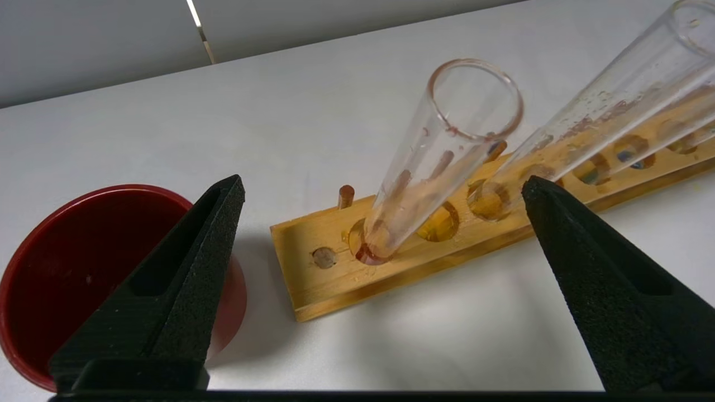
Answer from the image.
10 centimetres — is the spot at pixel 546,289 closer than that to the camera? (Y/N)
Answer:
N
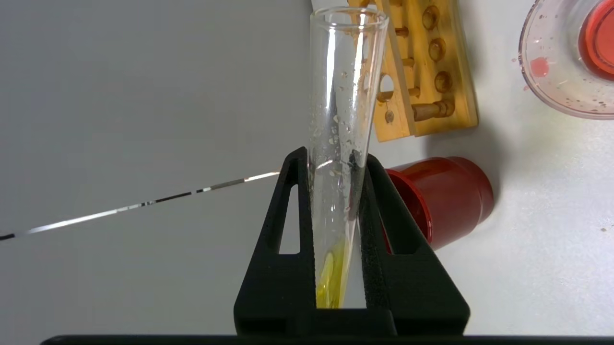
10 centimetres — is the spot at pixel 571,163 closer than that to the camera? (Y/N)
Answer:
N
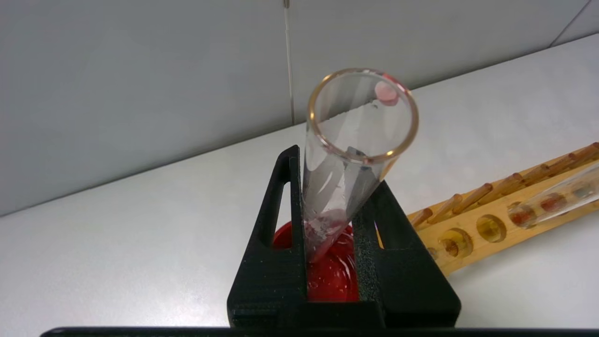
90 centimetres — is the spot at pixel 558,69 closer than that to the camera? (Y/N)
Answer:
Y
